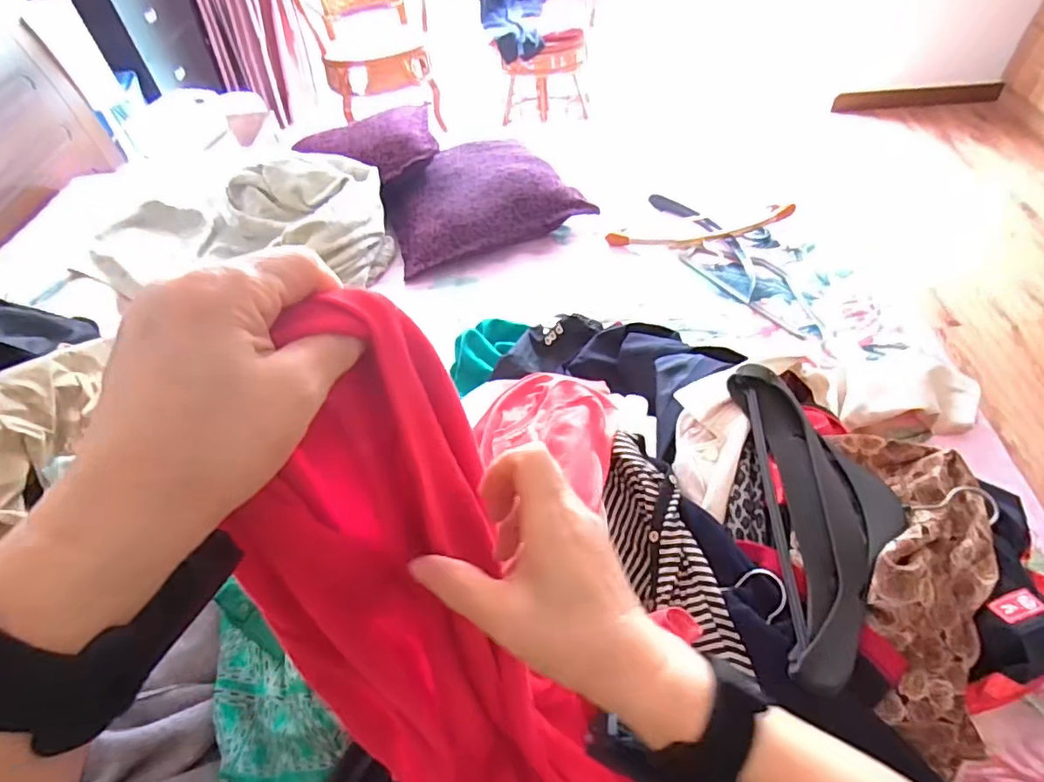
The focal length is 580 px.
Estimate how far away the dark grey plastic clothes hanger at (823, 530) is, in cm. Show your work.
Edges: (759, 365), (832, 695)
True size ≈ 38.5 cm
Size in pixels = √((832 − 759)² + (695 − 365)²) = 338 px
Distance = focal length × true size / size in pixels = 580 × 38.5 / 338 = 66.1 cm
